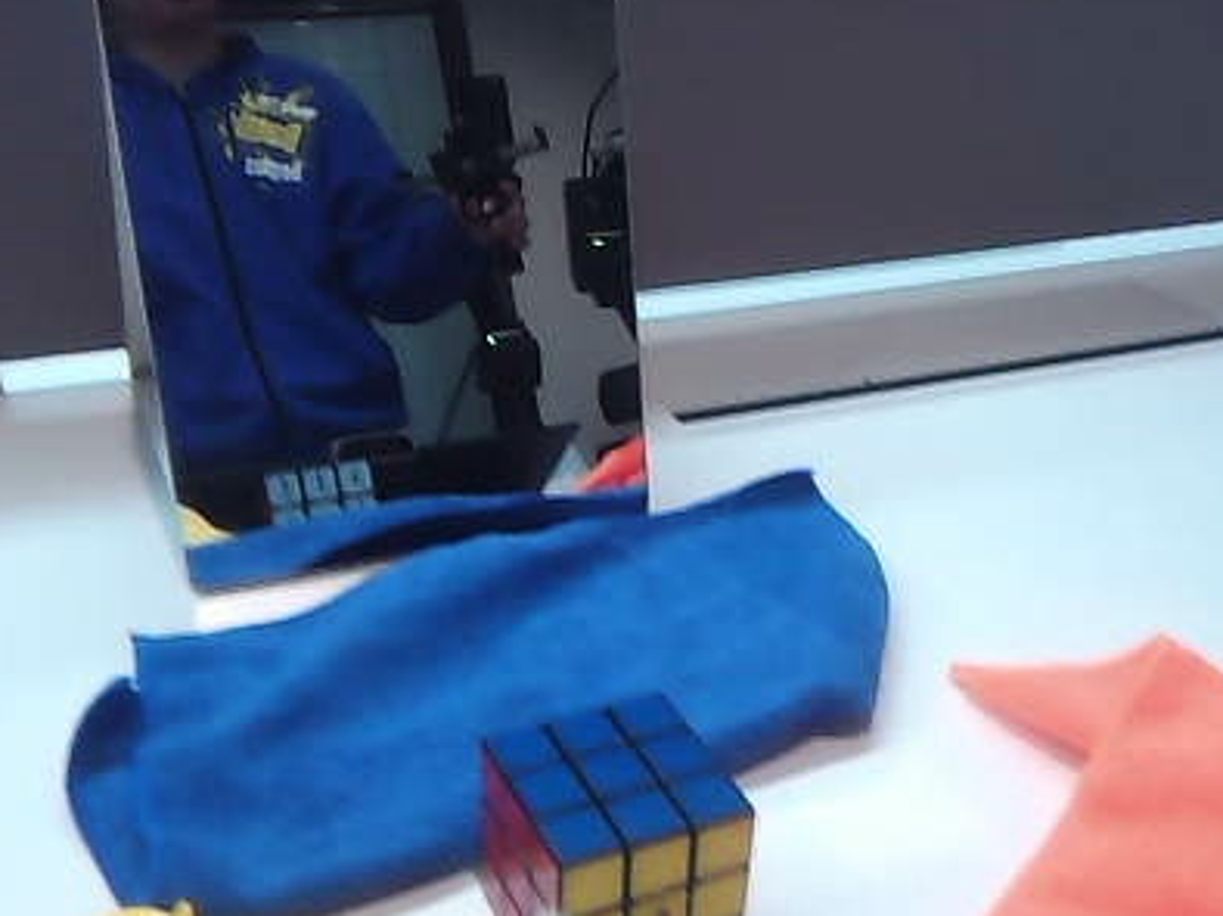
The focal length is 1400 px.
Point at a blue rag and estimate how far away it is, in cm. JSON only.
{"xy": [277, 774], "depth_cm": 44.3}
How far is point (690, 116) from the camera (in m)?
0.775
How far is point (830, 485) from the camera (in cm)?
65.6
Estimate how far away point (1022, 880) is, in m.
0.425
